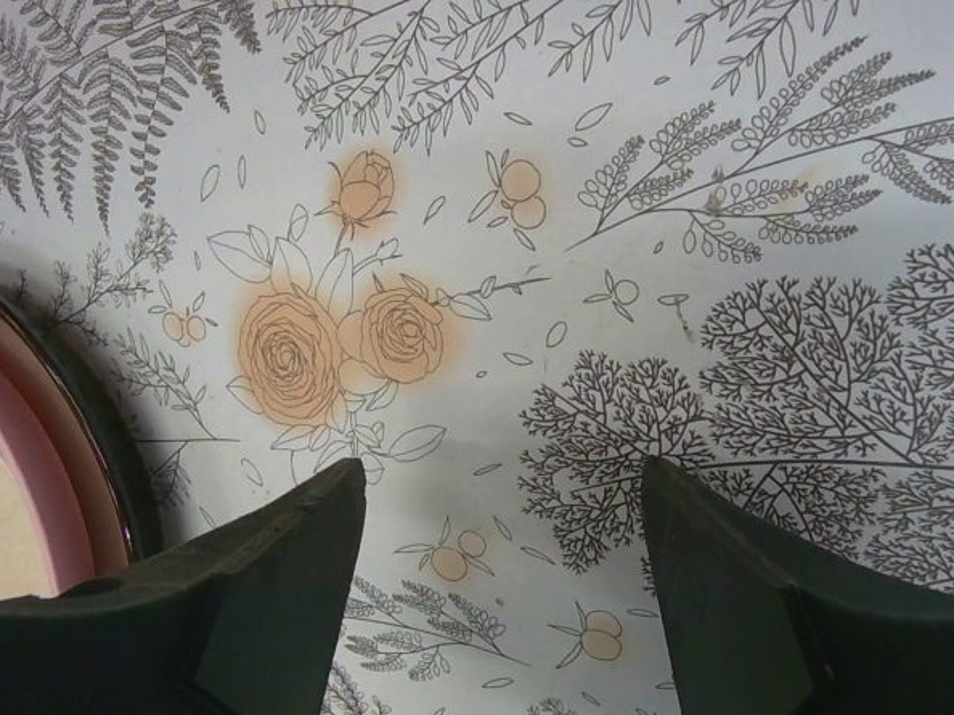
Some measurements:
my fingertips and the pink plate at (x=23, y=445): how far apart? Tell me briefly.
The pink plate lies roughly 15.3 cm from the fingertips.

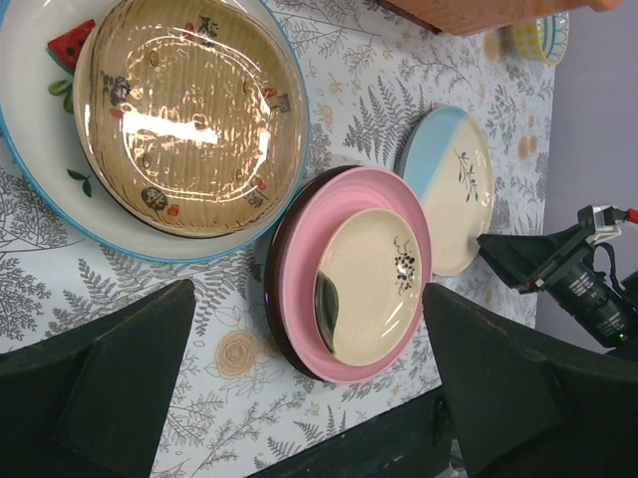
my fingertips and the dark plate at (x=277, y=244): how far apart? Use a full sentence.
The dark plate at (x=277, y=244) lies roughly 15.0 cm from the fingertips.

